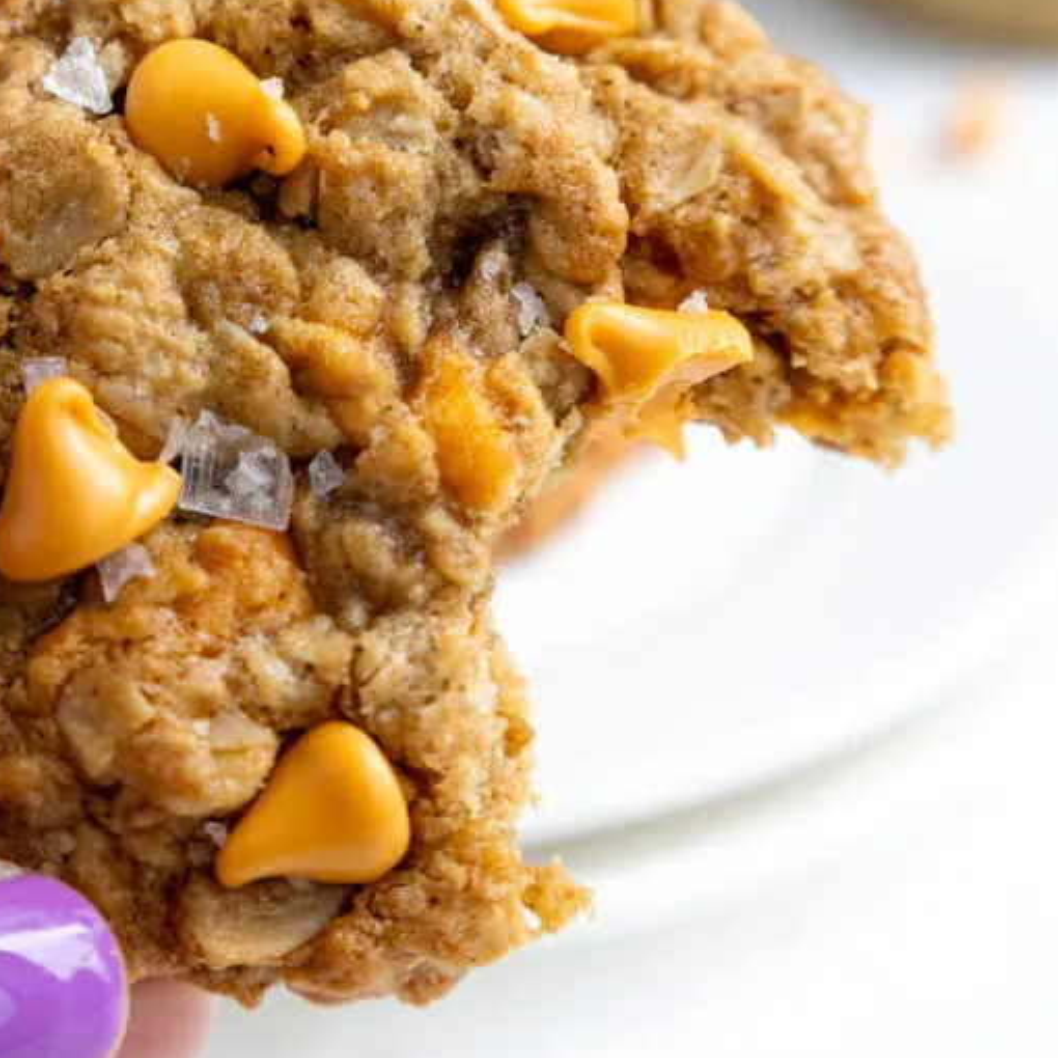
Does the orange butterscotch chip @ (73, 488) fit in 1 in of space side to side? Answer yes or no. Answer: Yes
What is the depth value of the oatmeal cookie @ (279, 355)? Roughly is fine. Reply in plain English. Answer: Maybe 8 in.
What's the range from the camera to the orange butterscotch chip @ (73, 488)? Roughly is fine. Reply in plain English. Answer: Roughly 7 in.
